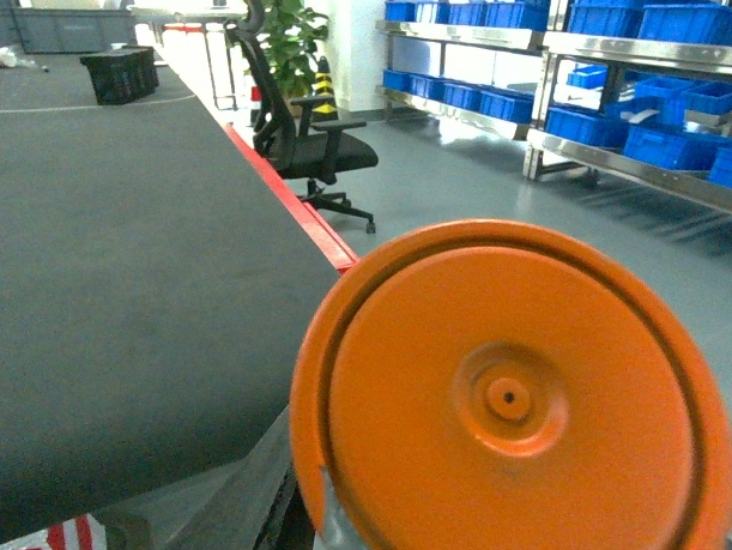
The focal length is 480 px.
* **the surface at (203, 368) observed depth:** 440mm
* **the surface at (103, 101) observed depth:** 1439mm
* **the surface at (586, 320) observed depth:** 65mm
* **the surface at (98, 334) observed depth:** 478mm
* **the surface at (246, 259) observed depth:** 620mm
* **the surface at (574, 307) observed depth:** 65mm
